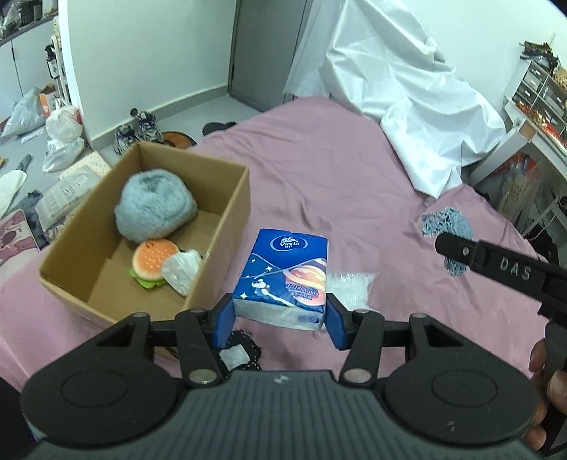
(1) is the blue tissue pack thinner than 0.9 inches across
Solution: no
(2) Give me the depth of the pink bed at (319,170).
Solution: It's 16.9 inches away.
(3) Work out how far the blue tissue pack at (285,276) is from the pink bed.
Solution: It's about 12.9 inches.
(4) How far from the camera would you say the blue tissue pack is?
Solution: About 5.4 inches from the camera.
